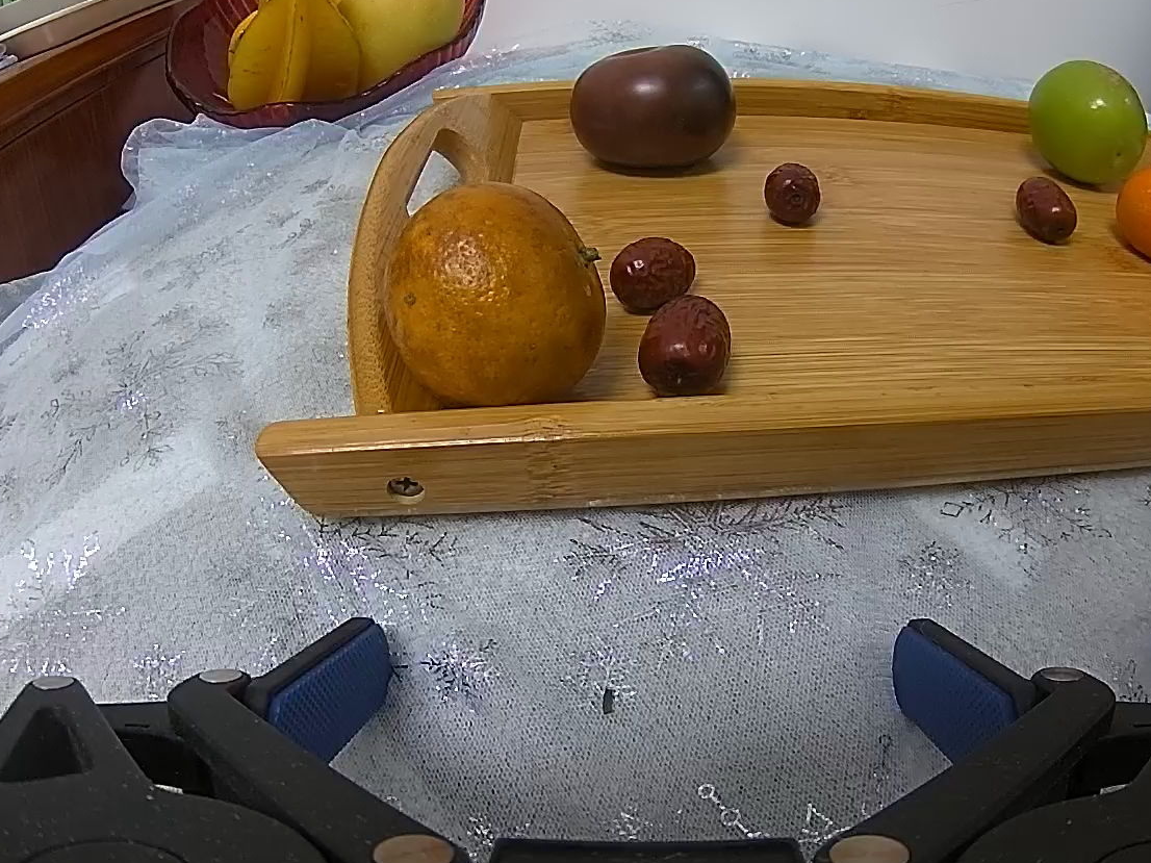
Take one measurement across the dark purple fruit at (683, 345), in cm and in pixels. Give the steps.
Physical size ≈ 2.1 cm
Opposite edges: (640, 345), (730, 345)
Size in pixels = 730 - 640 = 90 px
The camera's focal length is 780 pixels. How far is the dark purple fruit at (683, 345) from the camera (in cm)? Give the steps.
Depth = focal length · physical size / size in pixels = 780 · 2.1 / 90 = 18.2 cm
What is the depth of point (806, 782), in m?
0.131
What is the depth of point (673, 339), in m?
0.177
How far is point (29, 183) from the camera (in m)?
0.317
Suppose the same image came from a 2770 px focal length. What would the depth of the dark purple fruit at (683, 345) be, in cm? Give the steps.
Depth = focal length · physical size / size in pixels = 2770 · 2.1 / 90 = 64.6 cm
